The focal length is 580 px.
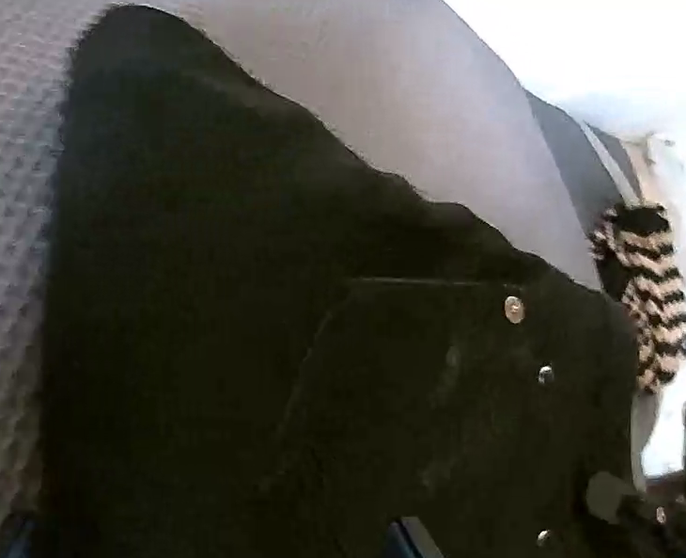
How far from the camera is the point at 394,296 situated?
0.498 feet

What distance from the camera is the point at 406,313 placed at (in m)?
0.15

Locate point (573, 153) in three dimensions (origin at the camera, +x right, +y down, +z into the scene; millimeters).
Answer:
(360, -198, 836)

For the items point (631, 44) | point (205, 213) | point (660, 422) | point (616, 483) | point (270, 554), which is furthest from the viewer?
point (660, 422)

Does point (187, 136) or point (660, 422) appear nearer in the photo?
point (187, 136)

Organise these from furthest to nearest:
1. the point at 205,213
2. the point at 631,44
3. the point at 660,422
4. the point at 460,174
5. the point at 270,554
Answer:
1. the point at 660,422
2. the point at 631,44
3. the point at 460,174
4. the point at 205,213
5. the point at 270,554

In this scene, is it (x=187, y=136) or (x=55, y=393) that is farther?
(x=187, y=136)

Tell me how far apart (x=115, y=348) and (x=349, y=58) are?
0.25m

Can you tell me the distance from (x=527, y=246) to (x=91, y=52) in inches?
13.27

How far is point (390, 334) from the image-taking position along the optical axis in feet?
0.48

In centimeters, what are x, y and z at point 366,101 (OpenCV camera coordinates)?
(1.6, -9.6, 30.8)

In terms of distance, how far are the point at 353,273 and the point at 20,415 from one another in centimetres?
8.9

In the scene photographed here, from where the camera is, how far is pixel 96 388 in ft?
0.38

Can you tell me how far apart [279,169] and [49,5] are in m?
0.10

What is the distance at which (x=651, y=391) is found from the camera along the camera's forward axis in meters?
0.76

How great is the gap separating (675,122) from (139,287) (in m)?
1.17

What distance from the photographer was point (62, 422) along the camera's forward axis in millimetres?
111

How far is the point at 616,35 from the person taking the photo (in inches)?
28.85

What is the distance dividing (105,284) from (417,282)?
8.0 centimetres

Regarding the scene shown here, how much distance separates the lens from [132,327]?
124 millimetres

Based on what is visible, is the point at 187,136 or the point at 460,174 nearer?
the point at 187,136

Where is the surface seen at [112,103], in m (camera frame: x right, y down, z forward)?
(-0.063, -0.052, 0.152)

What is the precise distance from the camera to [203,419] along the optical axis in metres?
0.12
